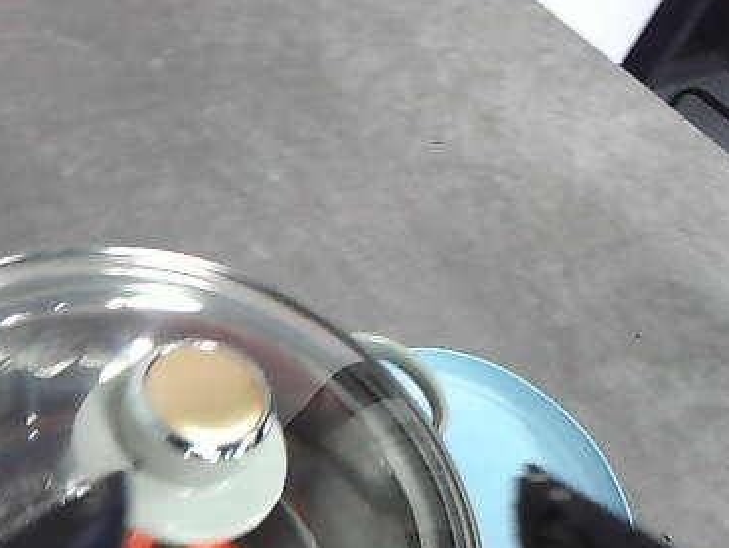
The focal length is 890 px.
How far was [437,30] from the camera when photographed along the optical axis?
96.6 cm

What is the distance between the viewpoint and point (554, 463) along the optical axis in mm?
572

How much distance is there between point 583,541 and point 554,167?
767 millimetres

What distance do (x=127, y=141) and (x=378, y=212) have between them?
0.646 feet

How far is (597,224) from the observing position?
2.630 ft

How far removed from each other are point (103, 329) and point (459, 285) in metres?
0.345

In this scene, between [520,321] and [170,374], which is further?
[520,321]

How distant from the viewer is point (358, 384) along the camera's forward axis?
38.9 cm

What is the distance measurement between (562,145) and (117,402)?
67.7cm

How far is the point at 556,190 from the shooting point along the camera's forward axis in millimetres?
819

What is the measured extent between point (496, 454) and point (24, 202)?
0.343 m

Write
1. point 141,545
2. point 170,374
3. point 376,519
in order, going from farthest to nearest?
1. point 376,519
2. point 141,545
3. point 170,374

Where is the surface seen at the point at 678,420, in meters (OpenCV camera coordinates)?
(0.225, 0.105, 0.652)

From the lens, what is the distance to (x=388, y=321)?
621 mm

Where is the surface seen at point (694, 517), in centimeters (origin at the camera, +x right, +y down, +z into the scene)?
(21.4, 15.8, 58.8)

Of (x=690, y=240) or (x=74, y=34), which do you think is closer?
(x=74, y=34)

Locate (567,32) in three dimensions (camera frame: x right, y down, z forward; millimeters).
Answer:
(238, -283, 1083)

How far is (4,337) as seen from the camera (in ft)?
1.159

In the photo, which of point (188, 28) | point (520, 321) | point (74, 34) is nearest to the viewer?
point (520, 321)

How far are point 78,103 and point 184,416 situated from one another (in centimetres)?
46.2

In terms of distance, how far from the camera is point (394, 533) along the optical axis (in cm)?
35.9

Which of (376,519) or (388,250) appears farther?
(388,250)

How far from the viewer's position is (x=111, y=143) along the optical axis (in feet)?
2.130
